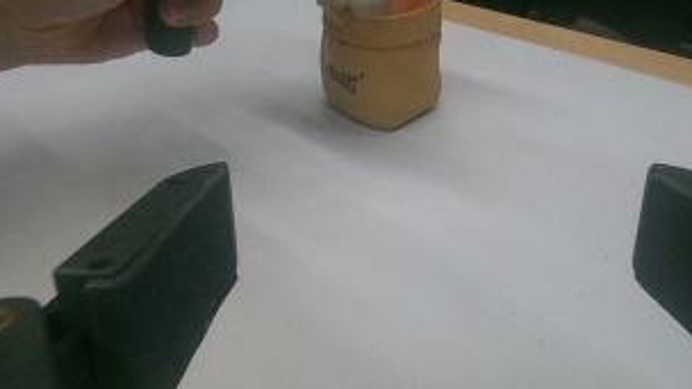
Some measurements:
- open gripper how much for the small tan pouch at 379,48?
A) 7.6 cm
B) 16.0 cm
- A
